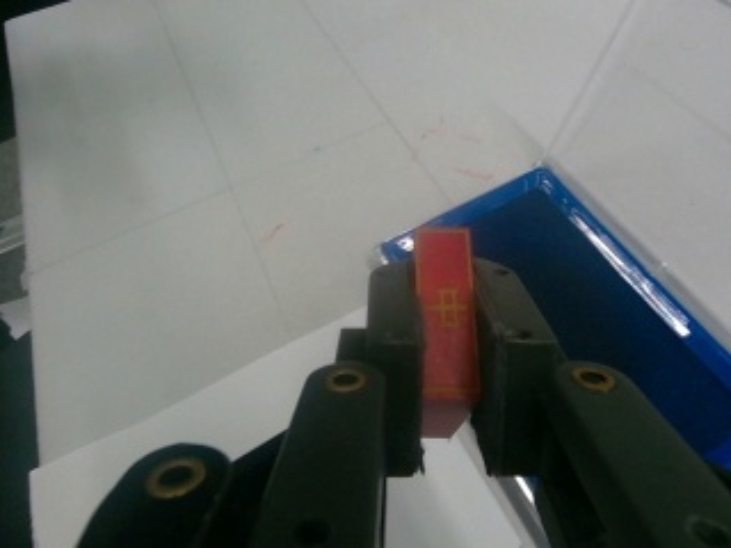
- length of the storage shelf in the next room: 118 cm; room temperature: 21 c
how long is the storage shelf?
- the storage shelf is 118 cm long.
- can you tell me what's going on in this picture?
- a dark gripper is holding a small red block with gold markings near a blue tray on a white surface.
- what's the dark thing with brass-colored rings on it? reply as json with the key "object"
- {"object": "robot gripper"}
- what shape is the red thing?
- a rectangular block
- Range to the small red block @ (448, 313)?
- 9.1 centimetres.
